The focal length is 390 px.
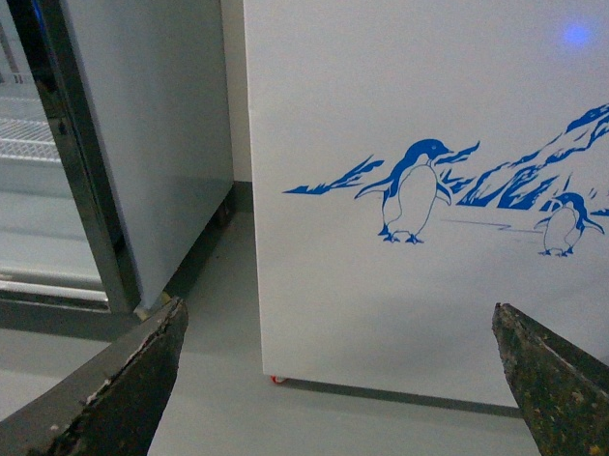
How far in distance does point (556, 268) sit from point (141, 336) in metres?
0.47

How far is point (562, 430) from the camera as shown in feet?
0.25

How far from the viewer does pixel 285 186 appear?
1.403ft

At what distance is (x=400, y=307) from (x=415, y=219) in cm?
12.8

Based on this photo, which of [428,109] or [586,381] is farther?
[428,109]

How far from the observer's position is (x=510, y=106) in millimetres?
353

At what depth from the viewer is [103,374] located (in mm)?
70

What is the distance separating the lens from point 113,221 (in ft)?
1.82

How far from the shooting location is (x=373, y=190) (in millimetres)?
413

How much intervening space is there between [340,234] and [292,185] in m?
0.08

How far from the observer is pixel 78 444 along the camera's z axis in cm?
6.0

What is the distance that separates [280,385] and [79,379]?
65.7 centimetres

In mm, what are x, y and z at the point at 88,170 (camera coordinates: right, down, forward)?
(-277, -74, 493)

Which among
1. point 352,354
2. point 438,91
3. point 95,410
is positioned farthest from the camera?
point 352,354

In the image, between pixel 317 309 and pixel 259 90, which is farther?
pixel 317 309

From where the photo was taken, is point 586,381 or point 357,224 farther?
point 357,224

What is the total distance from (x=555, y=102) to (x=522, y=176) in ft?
0.24

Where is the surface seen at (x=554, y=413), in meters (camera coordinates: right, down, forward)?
(0.051, 0.038, 0.078)

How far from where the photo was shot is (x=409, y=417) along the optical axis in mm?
625

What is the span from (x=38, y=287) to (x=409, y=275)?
2.018 feet

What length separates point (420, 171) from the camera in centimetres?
39.5

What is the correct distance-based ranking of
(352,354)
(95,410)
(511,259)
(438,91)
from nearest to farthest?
(95,410)
(438,91)
(511,259)
(352,354)

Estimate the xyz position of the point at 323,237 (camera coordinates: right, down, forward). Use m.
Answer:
(0.022, 0.011, 0.453)
